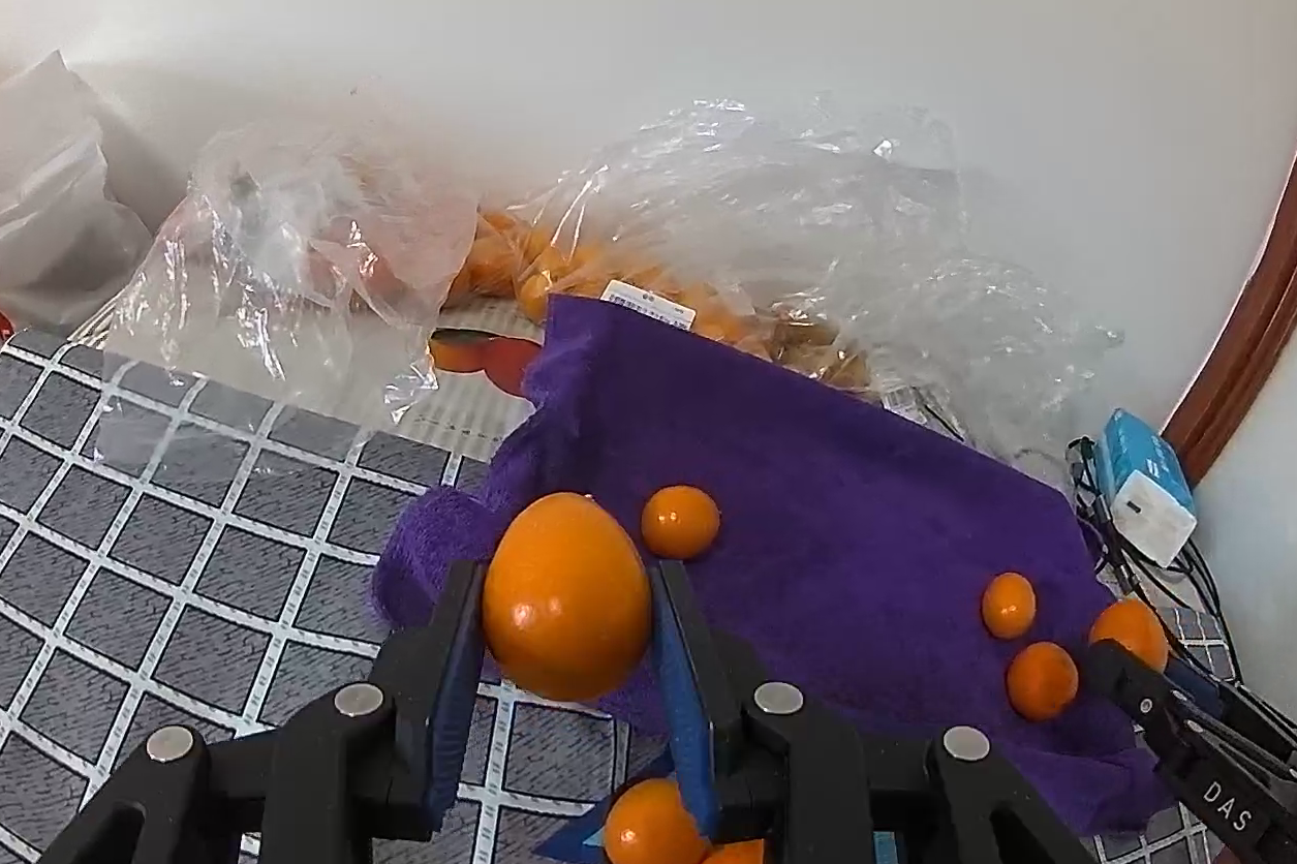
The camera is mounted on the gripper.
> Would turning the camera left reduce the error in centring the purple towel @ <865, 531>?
No
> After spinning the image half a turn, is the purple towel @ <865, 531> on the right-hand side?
No
